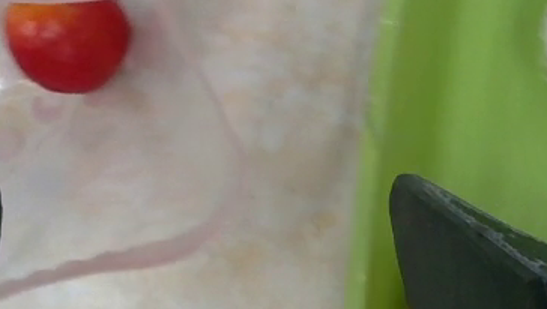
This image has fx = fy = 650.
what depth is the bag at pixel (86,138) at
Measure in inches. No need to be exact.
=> Around 16 in.
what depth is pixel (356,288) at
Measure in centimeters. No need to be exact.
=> The depth is 26 cm.
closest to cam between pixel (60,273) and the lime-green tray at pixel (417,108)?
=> Pretty sure it's the lime-green tray at pixel (417,108).
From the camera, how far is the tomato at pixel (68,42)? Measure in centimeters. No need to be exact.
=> I'd estimate 35 cm.
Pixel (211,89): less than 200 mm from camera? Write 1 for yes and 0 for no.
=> 0
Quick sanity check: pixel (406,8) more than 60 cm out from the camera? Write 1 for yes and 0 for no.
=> 0
